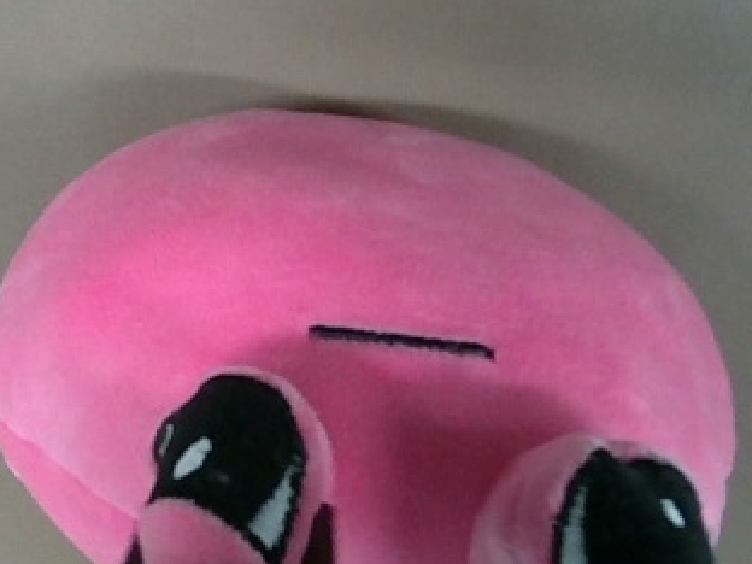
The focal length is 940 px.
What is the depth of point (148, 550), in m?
0.13
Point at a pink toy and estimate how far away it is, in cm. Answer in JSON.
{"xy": [461, 360], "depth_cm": 18.2}
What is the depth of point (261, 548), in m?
0.13
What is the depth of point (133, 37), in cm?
28.4
